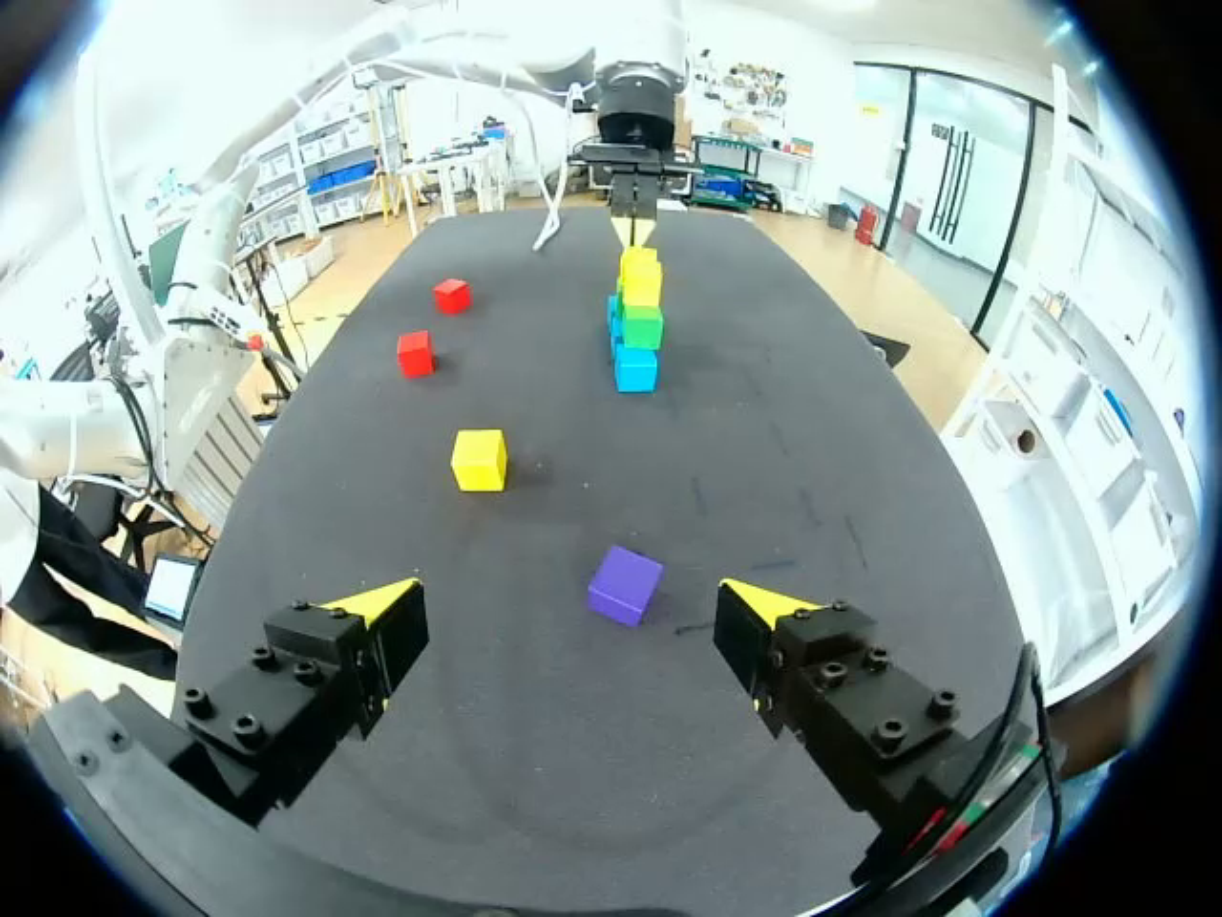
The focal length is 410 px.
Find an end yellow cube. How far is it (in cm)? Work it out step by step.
Position in the image: (482, 457)
Opposite edges: (479, 430), (479, 490)
Span in the image = 490 - 430 = 60 px
Physical span ≈ 3.9 cm
Depth = focal length * physical span / span in the image = 410 * 3.9 / 60 = 26.6 cm
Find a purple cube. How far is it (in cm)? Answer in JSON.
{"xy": [625, 581], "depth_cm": 19.3}
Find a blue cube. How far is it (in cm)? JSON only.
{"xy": [634, 363], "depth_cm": 31.9}
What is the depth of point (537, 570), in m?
0.23
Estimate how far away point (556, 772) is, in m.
0.15
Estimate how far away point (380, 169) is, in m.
2.93
